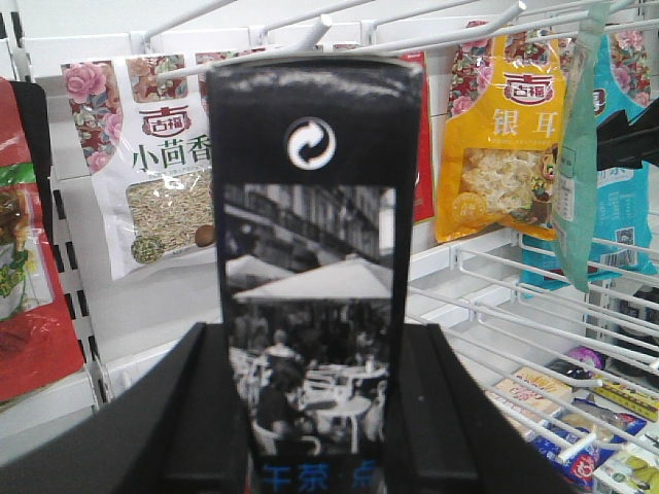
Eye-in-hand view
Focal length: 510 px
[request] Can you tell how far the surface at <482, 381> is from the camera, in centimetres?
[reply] roughly 85.7 centimetres
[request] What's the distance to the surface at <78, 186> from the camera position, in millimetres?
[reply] roughly 454 millimetres
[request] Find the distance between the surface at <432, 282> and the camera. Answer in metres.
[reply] roughly 0.743 metres
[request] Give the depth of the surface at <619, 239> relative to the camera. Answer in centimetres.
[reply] roughly 76.2 centimetres
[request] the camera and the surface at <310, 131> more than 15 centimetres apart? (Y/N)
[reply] N
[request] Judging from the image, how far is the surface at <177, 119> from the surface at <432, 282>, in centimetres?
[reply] roughly 45.8 centimetres
